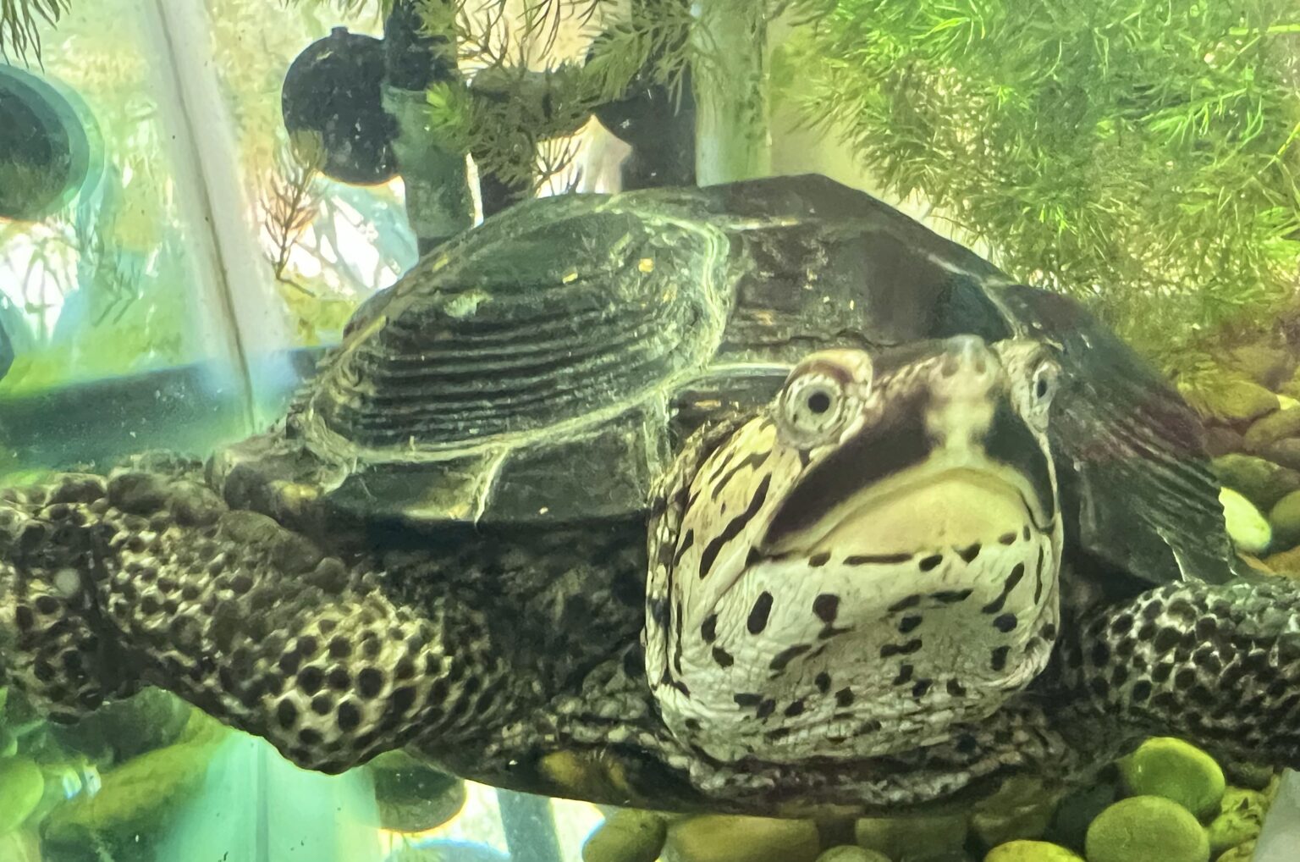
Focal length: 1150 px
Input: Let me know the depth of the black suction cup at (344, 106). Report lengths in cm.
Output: 23.1 centimetres
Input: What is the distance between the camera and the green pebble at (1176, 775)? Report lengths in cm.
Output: 21.2 centimetres
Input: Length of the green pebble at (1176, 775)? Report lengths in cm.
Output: 1.9 centimetres
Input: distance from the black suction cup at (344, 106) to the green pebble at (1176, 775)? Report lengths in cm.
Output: 20.5 centimetres
